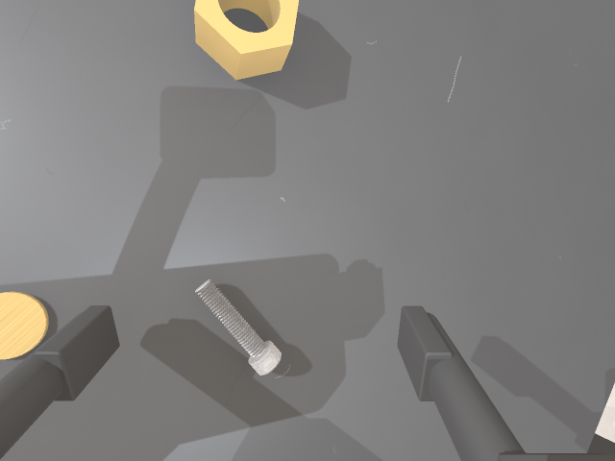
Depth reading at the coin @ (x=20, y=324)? about 11.1 cm
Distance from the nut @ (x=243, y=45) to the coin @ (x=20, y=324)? about 13.1 cm
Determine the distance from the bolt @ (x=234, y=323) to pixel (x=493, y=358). about 15.0 cm
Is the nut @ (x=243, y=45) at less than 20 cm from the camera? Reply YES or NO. YES
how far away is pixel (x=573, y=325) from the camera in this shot about 20.0 cm
